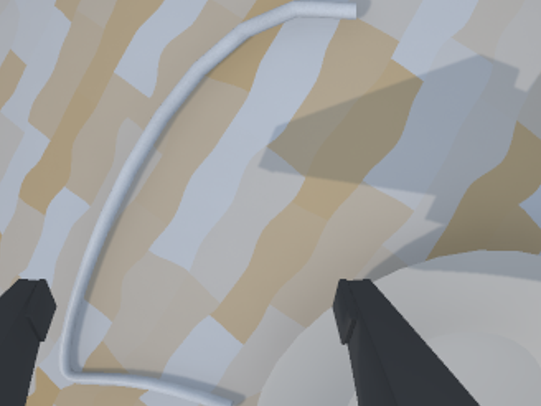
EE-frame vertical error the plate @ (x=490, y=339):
Down: 3.0 centimetres.
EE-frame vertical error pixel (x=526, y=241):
Up: 0.2 centimetres.
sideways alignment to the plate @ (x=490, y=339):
Right: 10.8 centimetres.
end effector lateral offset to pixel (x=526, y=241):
Right: 12.0 centimetres.
